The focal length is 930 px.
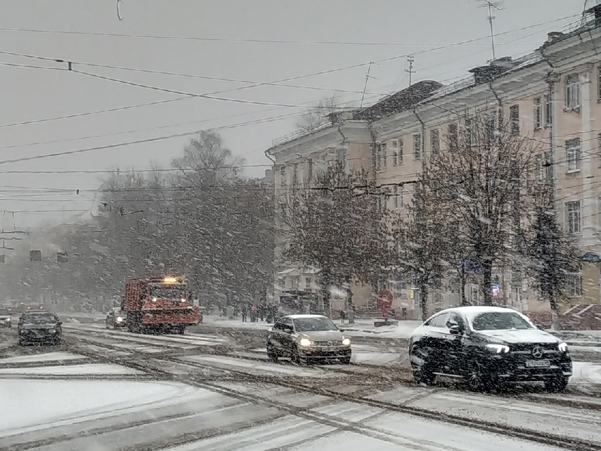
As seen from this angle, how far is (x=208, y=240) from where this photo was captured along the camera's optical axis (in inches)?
2908

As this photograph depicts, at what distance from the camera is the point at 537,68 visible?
49.9 m

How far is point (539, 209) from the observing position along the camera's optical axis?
4249cm

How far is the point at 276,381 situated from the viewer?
20010 mm

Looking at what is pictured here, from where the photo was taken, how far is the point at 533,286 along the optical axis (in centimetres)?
4292

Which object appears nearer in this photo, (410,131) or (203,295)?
(410,131)

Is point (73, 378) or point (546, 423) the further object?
point (73, 378)

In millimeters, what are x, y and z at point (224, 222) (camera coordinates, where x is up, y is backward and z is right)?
(213, -73640, -6055)

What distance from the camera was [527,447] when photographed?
10.6 meters

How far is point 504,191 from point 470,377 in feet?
82.7

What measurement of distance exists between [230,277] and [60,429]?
202 ft

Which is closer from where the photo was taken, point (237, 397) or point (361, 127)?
point (237, 397)

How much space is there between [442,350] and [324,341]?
6.80 metres

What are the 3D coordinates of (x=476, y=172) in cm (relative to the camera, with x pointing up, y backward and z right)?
(240, -4240, 798)

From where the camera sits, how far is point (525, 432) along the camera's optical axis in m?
11.8

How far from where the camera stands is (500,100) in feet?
178

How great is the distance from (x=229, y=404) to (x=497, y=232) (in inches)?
1089

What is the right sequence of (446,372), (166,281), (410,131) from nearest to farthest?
(446,372), (166,281), (410,131)

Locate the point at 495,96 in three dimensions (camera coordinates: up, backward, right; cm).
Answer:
(753, -5436, 1136)

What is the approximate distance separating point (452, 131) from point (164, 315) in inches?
751

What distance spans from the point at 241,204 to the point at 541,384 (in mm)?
58609

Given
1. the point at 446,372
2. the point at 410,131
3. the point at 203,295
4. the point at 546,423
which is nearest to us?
the point at 546,423

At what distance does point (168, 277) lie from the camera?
54904 millimetres
